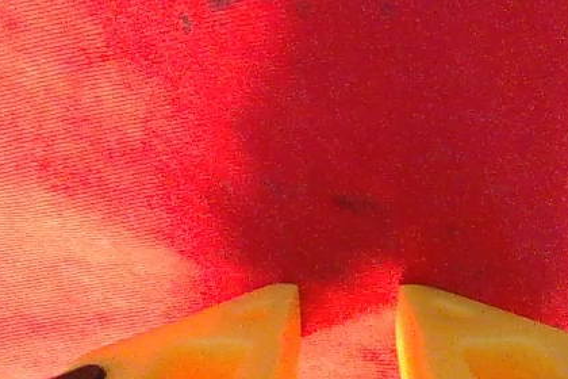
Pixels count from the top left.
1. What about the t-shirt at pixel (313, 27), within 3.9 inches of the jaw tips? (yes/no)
yes
